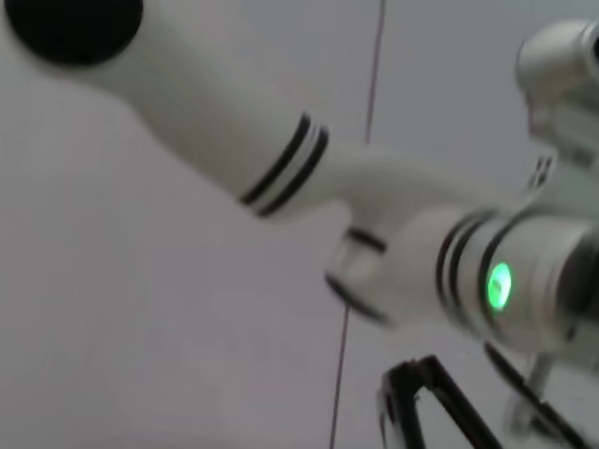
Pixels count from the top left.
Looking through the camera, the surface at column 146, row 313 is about 686 mm away.
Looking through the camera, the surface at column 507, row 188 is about 708 mm away.
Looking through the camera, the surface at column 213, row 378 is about 699 mm away.
